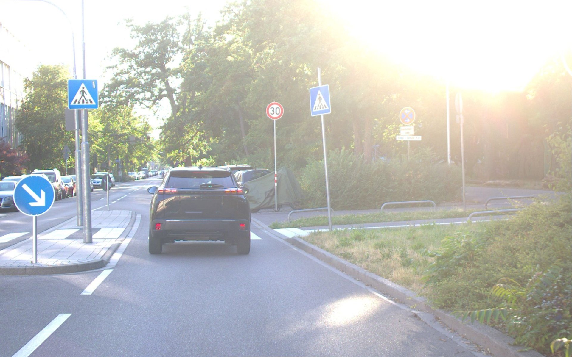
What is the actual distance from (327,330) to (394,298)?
247 centimetres

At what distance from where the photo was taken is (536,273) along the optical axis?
28.0 ft

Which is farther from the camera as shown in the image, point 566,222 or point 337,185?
point 337,185

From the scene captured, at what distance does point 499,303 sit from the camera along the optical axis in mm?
8881

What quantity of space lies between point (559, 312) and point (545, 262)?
47.3 inches

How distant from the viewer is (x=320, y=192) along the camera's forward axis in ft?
114

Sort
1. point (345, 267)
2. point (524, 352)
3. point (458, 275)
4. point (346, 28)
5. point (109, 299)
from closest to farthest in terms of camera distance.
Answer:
point (524, 352)
point (458, 275)
point (109, 299)
point (345, 267)
point (346, 28)

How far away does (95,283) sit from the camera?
498 inches

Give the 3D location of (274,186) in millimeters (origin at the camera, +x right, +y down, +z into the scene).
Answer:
(-331, 384, 35309)

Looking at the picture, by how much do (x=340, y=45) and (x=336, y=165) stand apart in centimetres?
407

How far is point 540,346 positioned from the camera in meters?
7.56

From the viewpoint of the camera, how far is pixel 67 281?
12868mm

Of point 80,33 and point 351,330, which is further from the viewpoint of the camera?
point 80,33

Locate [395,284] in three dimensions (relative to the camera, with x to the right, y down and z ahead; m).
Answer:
(1.31, 1.27, 11.95)

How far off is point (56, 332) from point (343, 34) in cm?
2620

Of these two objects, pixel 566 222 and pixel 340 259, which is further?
pixel 340 259

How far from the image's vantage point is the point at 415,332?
29.6 feet

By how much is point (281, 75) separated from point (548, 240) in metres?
33.9

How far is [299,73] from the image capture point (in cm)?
4143

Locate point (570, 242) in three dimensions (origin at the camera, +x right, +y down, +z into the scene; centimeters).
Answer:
(269, 63, 960)

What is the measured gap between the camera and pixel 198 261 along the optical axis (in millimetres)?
16177

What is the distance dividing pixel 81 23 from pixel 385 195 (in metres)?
12.2

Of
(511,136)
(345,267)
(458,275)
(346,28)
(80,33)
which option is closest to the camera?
(458,275)
